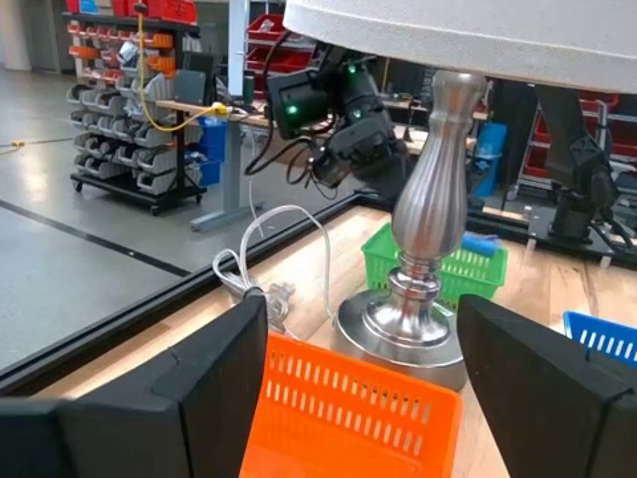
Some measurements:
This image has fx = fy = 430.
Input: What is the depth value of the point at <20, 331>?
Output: roughly 1533mm
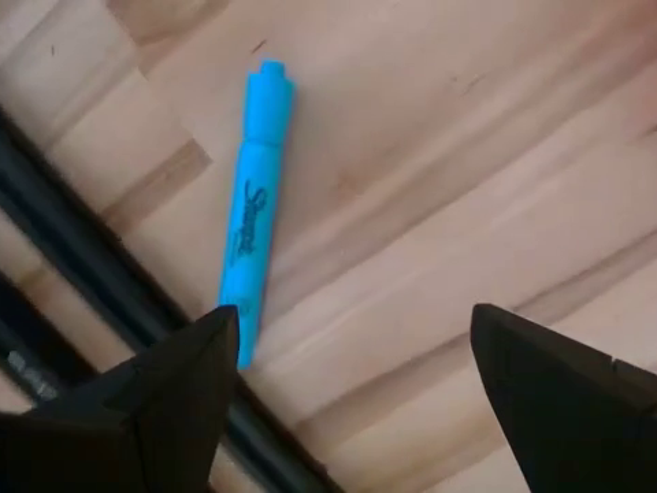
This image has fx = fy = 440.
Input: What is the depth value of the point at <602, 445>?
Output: roughly 65mm
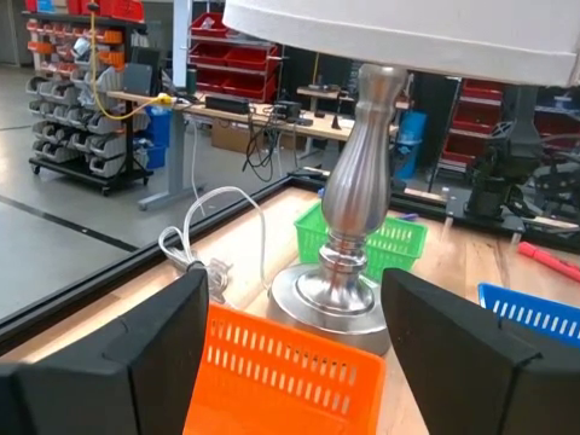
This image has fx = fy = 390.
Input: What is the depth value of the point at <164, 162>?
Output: roughly 3130mm
